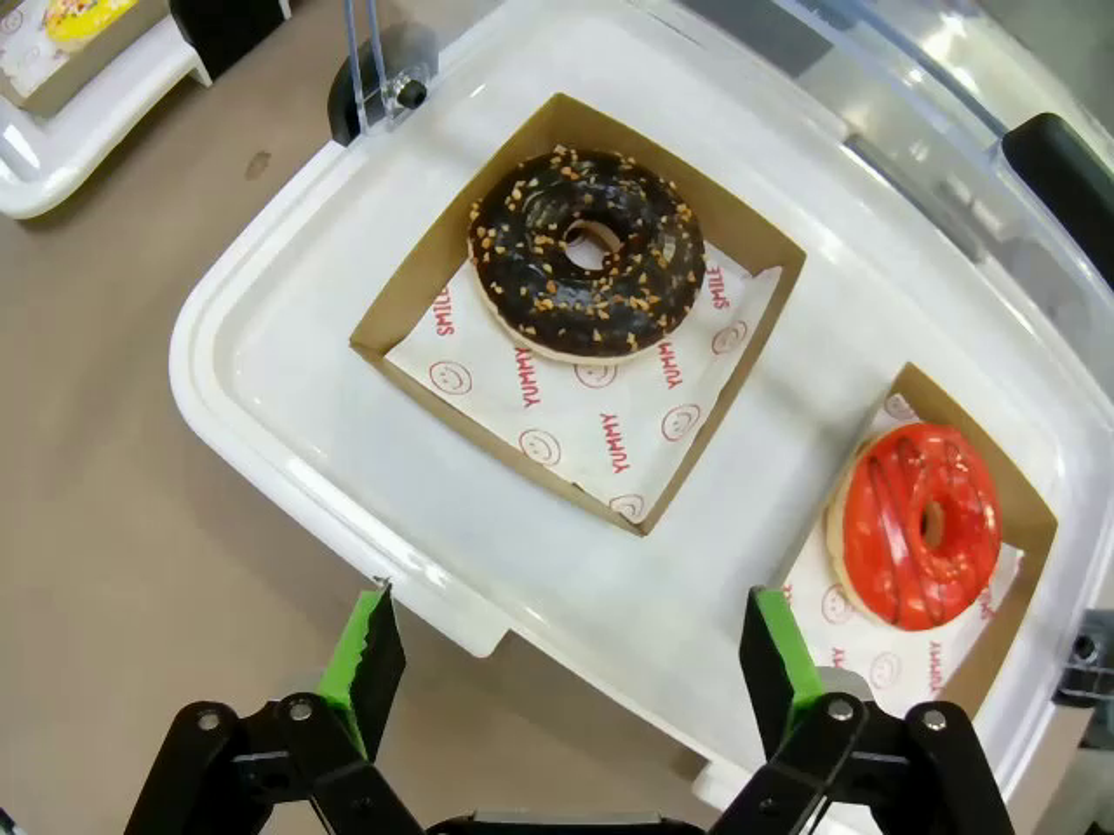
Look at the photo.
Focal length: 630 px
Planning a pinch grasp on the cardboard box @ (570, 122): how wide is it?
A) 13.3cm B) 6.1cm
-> A
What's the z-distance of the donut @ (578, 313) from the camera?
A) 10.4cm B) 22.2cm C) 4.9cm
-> B
